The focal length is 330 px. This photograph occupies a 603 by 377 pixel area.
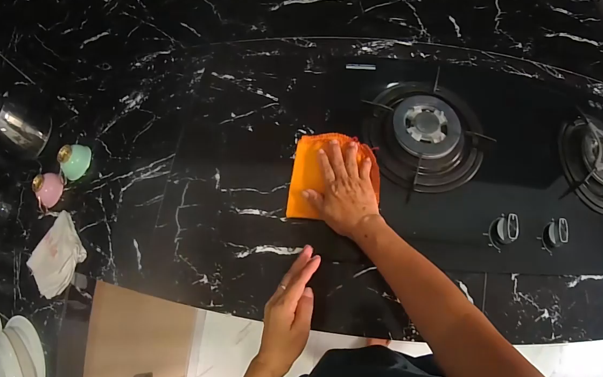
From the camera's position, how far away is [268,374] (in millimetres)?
354

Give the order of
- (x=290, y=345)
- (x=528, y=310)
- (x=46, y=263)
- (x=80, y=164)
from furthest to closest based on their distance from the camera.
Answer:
(x=80, y=164), (x=46, y=263), (x=528, y=310), (x=290, y=345)

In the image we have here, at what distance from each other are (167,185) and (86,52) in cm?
63.1

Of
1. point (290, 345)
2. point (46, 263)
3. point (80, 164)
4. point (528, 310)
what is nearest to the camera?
point (290, 345)

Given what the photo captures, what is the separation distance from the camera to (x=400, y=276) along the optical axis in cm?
39.2

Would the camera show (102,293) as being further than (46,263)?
Yes

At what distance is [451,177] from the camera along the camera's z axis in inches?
20.45

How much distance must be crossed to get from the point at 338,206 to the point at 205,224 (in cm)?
24.6

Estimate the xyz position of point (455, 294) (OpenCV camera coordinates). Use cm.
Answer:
(18.0, 12.0, 34.0)

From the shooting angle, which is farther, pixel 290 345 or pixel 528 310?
pixel 528 310

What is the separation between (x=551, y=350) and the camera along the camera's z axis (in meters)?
1.013

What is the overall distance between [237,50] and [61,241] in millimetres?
607

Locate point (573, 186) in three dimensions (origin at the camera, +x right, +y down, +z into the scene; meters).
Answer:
(0.515, -0.015, 0.468)

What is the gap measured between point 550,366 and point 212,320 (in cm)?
157.7

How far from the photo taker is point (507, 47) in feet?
1.939

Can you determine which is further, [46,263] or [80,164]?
[80,164]

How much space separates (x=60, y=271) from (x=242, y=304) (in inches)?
17.47

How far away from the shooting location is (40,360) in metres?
0.513

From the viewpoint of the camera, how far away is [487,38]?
58.8cm

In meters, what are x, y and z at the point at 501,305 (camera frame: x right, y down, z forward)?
(0.329, 0.185, 0.443)

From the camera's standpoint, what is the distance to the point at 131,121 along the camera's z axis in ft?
2.350

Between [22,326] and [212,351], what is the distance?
3.068 ft

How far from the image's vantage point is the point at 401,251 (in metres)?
0.415
